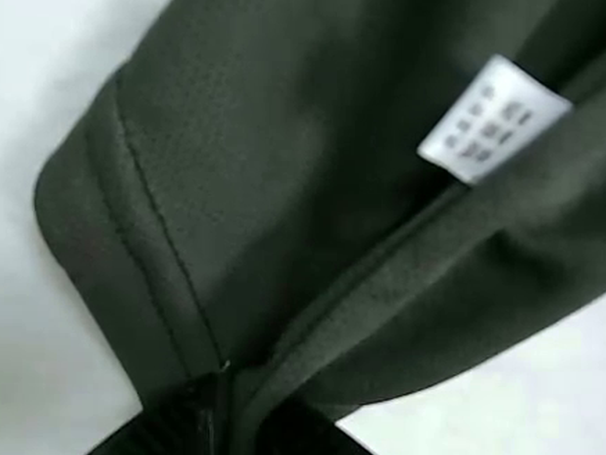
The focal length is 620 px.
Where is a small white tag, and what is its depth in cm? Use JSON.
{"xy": [502, 111], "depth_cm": 9.8}
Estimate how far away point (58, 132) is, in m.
0.108
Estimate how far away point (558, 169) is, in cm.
9.9
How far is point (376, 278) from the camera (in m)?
0.109
